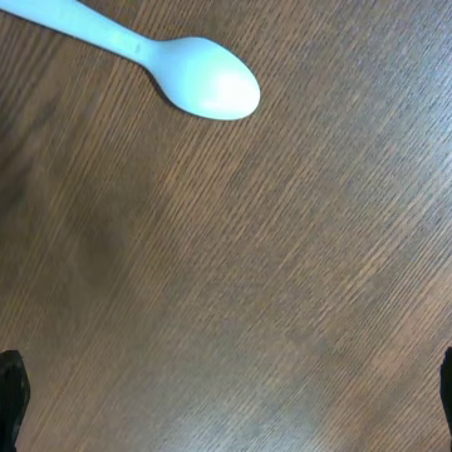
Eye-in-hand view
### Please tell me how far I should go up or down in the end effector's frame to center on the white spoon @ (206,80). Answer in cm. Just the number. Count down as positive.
-5.3

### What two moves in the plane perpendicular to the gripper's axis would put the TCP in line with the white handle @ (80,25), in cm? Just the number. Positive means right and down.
(-6.9, -7.7)

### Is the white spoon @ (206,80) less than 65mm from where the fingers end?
no

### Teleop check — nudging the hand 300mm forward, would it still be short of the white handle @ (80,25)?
no

